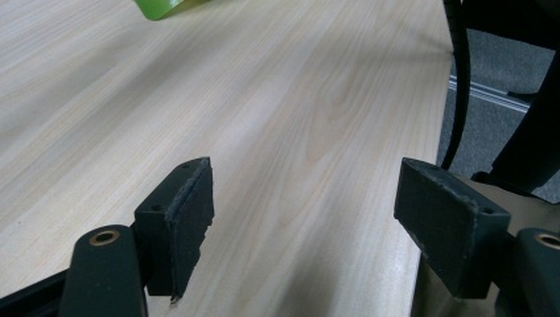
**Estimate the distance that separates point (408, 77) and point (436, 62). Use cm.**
3.4 centimeters

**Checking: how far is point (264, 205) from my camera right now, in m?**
0.154 meters

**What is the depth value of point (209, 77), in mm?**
208 millimeters

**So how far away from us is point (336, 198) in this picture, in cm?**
15.8 centimeters

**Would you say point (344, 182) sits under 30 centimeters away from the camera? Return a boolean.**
true

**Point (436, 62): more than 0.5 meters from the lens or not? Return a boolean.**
false

